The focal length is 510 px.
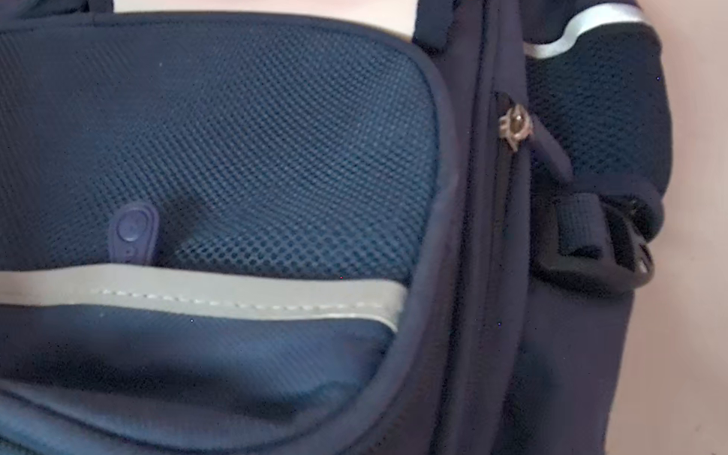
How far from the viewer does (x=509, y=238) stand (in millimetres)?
165

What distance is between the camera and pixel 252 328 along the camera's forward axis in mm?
101

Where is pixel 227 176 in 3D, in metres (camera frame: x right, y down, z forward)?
(-0.036, -0.013, 0.129)

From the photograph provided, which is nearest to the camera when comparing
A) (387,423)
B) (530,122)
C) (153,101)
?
(387,423)

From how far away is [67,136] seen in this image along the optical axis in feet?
0.456

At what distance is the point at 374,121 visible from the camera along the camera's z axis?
0.461 ft

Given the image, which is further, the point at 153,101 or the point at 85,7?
the point at 85,7

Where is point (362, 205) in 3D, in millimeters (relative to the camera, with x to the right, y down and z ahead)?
(-1, -4, 122)

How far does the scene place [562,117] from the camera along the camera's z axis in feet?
0.738

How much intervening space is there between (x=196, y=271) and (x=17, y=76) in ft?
0.346

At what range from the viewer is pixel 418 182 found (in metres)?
0.127

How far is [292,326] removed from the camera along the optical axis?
0.330ft

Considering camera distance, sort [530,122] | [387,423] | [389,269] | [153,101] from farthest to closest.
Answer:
[530,122], [153,101], [389,269], [387,423]

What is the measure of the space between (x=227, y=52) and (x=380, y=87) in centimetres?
5.0

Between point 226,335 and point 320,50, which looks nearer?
point 226,335

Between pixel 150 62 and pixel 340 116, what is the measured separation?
6.6 cm

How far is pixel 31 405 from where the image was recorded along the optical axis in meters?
0.071

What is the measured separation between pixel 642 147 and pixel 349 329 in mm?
160

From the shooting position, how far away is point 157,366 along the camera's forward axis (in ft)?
0.321

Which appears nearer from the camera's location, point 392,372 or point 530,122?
point 392,372

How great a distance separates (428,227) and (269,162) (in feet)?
0.145

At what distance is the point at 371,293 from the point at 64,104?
4.53 inches

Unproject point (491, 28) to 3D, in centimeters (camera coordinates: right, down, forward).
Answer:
(4.0, -6.3, 19.5)
